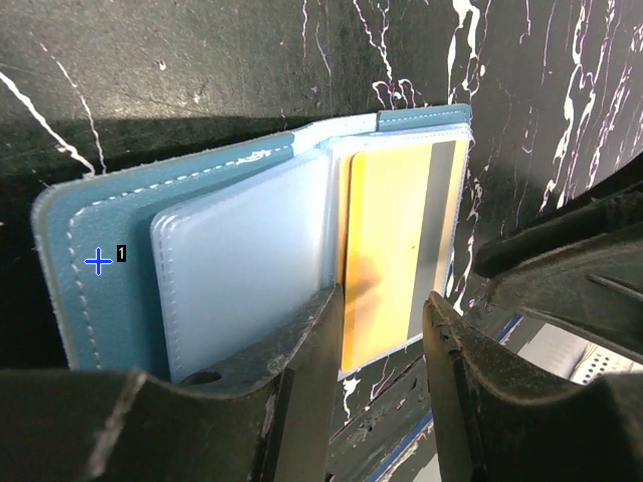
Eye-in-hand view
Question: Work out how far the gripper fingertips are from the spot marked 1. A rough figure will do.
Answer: The spot marked 1 is 9 cm away.

